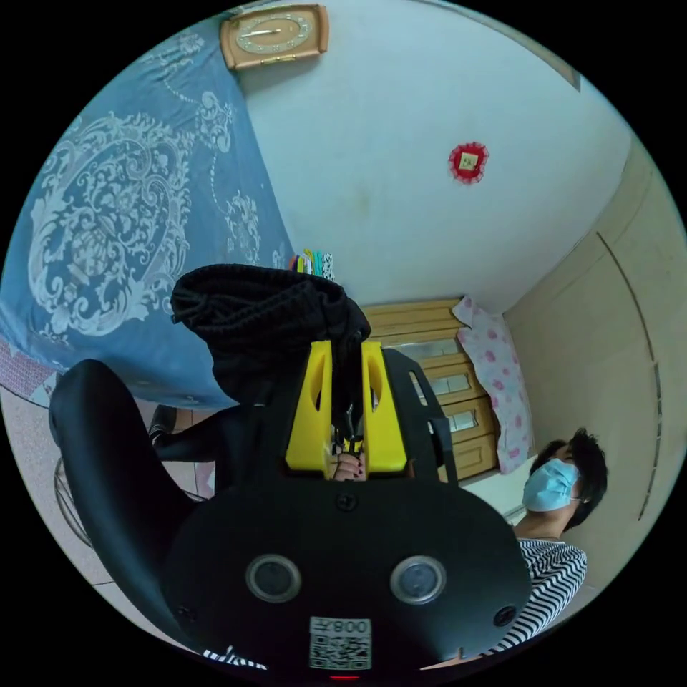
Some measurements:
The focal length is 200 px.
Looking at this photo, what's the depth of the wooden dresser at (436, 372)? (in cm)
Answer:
238.6 centimeters
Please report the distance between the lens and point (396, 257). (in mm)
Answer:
1901 millimeters
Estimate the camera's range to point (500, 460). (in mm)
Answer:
1804 millimeters
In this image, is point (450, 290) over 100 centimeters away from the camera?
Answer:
yep
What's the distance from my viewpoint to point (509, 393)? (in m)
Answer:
2.163 meters
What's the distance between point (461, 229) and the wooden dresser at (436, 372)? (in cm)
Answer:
166.8 centimeters
